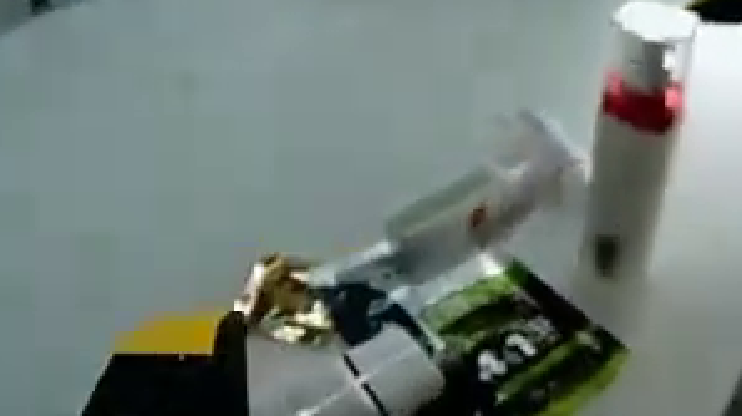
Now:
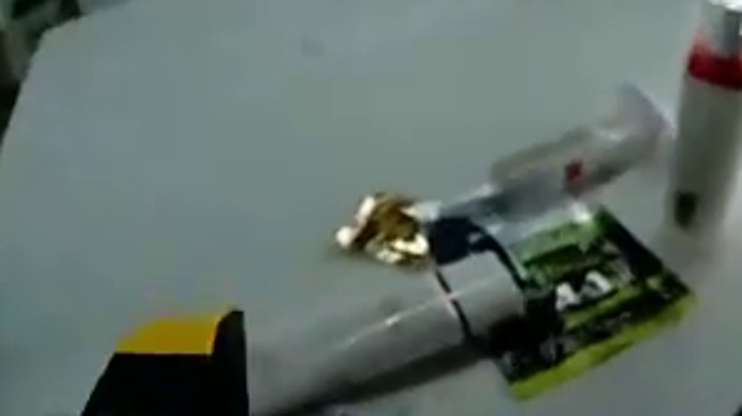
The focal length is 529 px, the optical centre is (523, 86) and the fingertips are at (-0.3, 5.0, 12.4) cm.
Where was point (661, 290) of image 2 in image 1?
[592, 345]
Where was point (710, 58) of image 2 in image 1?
[629, 94]
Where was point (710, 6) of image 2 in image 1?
[627, 37]
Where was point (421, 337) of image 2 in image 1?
out of view
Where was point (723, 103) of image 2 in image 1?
[642, 145]
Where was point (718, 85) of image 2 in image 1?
[635, 126]
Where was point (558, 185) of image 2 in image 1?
[462, 236]
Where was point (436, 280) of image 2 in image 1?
[344, 364]
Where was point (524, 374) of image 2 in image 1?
out of view
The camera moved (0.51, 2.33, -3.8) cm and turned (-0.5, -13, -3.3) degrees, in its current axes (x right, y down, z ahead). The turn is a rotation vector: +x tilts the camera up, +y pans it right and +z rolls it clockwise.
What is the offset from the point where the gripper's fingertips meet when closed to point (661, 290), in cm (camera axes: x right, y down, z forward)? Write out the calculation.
In image 1: (592, 345)
Lens distortion: too large to triangulate
Estimated depth ≈ 28.5 cm
Right of the camera ≈ 8.0 cm
Down from the camera ≈ 11.9 cm
From the fingertips = (right, down, depth) − fingertips = (8.0, 11.9, 28.5) − (-0.3, 5.0, 12.4) = (8.3, 6.9, 16.1) cm
Between the fingers? no
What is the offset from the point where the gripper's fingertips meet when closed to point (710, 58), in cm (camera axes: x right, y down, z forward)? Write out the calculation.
In image 1: (629, 94)
Lens distortion: too large to triangulate
Estimated depth ≈ 26.7 cm
Right of the camera ≈ 9.9 cm
Down from the camera ≈ -1.5 cm
From the fingertips = (right, down, depth) − fingertips = (9.9, -1.5, 26.7) − (-0.3, 5.0, 12.4) = (10.2, -6.5, 14.3) cm
Between the fingers? no
